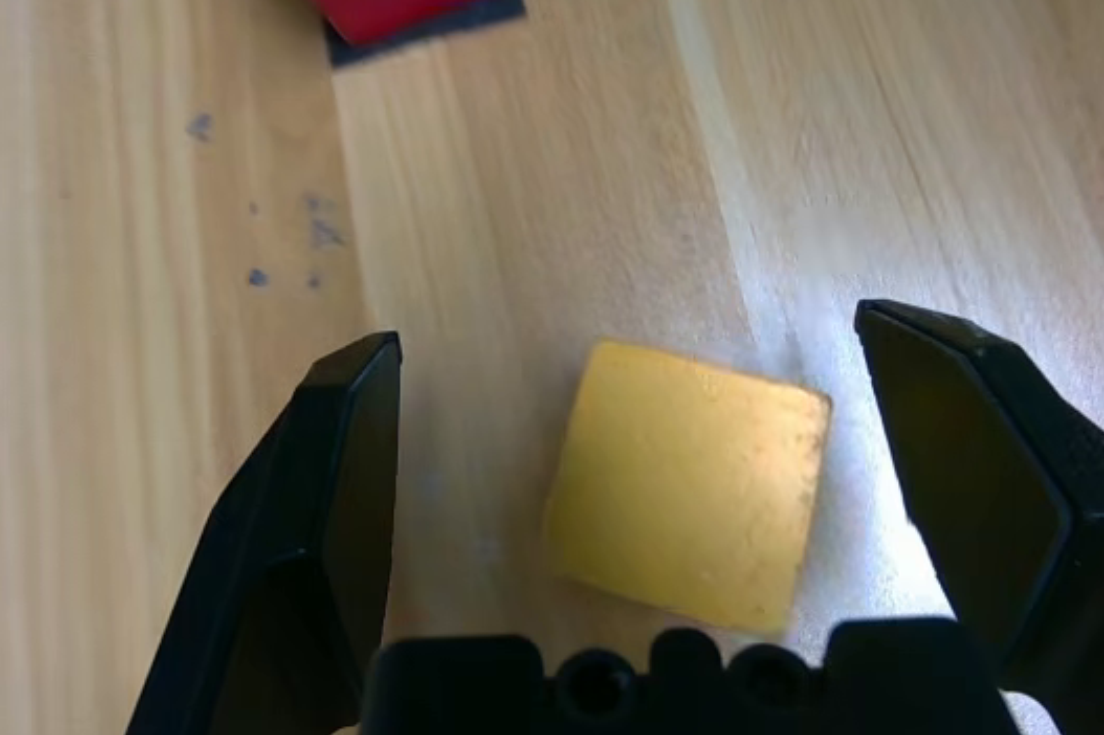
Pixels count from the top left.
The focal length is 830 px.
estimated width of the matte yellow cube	1.6 inches.
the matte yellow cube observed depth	5.2 inches.
